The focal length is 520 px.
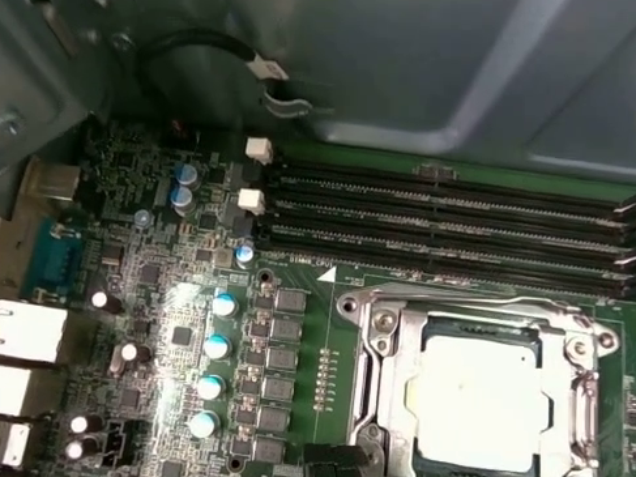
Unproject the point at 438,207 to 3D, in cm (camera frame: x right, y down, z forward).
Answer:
(4.6, -1.2, 20.0)

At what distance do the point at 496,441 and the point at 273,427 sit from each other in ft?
0.246

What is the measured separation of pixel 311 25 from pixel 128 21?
2.11 inches

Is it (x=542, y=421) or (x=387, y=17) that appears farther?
(x=542, y=421)

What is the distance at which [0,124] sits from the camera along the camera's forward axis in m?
0.130

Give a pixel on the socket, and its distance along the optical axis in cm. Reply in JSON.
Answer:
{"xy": [370, 379], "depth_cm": 17.9}

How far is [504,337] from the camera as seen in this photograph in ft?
0.604

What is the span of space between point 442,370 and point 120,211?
0.435 ft

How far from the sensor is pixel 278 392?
17.5 cm

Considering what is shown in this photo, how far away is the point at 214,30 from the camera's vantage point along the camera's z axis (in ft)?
0.500

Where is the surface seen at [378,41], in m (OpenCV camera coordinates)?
(0.017, -0.058, 0.153)

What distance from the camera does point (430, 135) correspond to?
20.0 cm

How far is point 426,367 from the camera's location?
0.587ft

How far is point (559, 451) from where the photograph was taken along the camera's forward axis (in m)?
0.174

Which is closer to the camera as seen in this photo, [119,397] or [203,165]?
[119,397]

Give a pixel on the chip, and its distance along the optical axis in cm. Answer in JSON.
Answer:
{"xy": [478, 395], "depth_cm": 17.6}

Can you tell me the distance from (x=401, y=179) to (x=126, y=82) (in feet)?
0.349

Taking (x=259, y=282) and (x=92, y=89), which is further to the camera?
(x=259, y=282)

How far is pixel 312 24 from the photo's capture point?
0.149 metres
